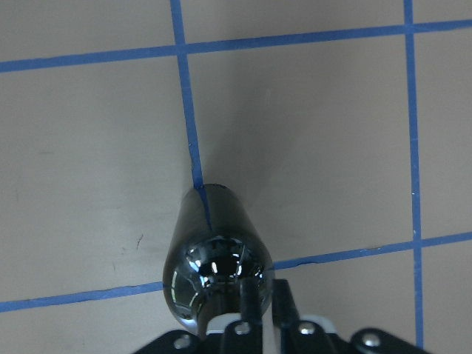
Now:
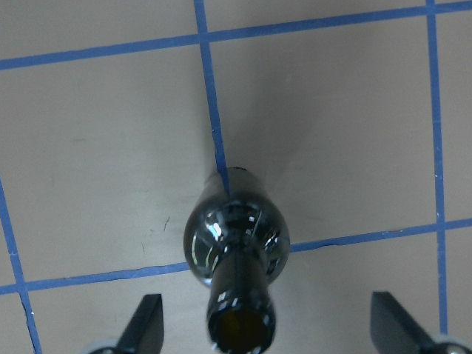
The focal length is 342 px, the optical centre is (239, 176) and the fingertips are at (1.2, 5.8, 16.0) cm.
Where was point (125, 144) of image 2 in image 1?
[96, 158]
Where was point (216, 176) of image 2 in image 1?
[193, 194]
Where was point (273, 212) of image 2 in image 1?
[256, 244]
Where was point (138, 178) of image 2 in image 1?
[110, 194]
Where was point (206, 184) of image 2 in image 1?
[182, 202]
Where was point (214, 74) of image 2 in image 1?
[191, 87]
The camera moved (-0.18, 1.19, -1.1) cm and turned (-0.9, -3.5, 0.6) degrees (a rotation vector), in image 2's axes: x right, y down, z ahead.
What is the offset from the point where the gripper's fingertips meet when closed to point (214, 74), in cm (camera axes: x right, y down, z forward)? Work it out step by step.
In image 1: (191, 87)
Lens distortion: small
Corrected for the turn = (191, 87) rotated by (0.9, 3.5, -0.6) degrees = (211, 82)
Shift in y = 82 - 74 = 8 px, too small to triangulate
Depth: about 35.7 cm
Right of the camera = (x - centre x) * depth / focal length = (214 - 239) * 35.7 / 342 = -2.6 cm
Down from the camera = (y - centre y) * depth / focal length = (74 - 176) * 35.7 / 342 = -10.6 cm
Offset = (right, down, depth) - fingertips = (-2.6, -10.6, 35.7) - (1.2, 5.8, 16.0) = (-3.8, -16.4, 19.7) cm
If I closed now, would that point be between the fingertips? no
